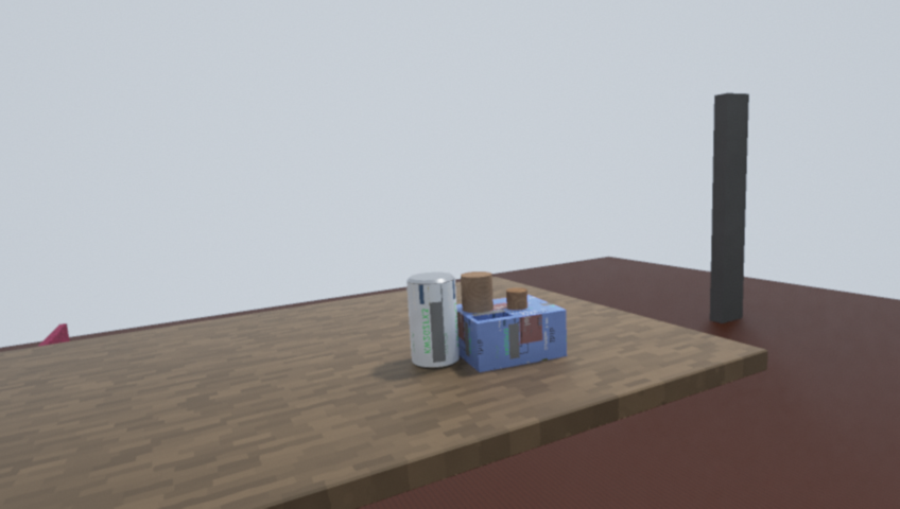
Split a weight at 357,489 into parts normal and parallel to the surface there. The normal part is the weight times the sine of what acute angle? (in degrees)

0

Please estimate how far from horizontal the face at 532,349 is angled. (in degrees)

90

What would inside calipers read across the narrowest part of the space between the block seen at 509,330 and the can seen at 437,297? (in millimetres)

5

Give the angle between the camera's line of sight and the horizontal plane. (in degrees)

8

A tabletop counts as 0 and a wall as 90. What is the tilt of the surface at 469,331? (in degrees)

90

